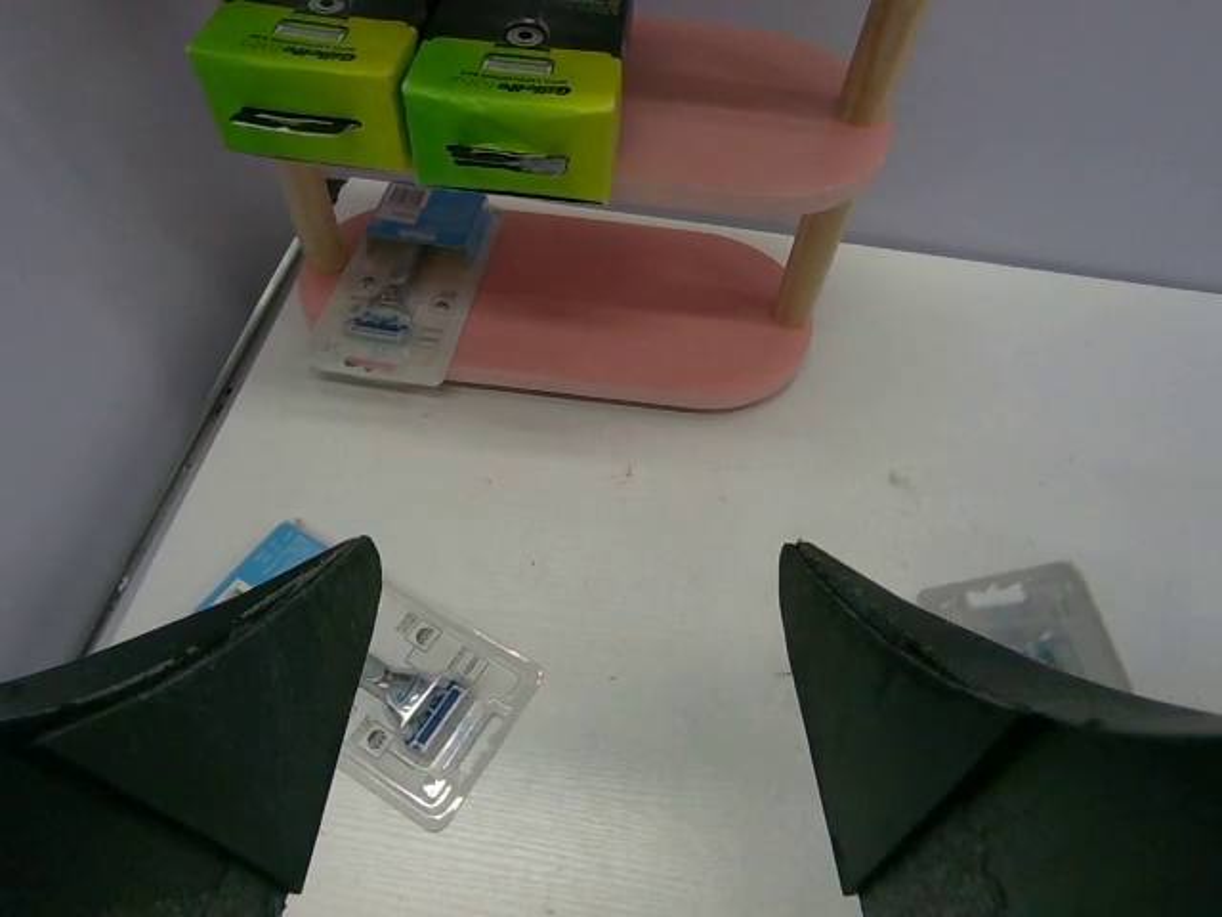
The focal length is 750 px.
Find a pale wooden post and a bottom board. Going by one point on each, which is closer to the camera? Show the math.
Pale wooden post: pixel (867, 109), depth ≈ 43.0 cm
Bottom board: pixel (604, 310), depth ≈ 56.8 cm
Compare the depths: 43.0 < 56.8
Answer: pale wooden post
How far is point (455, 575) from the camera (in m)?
0.472
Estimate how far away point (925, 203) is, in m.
0.628
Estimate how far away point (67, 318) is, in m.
0.429
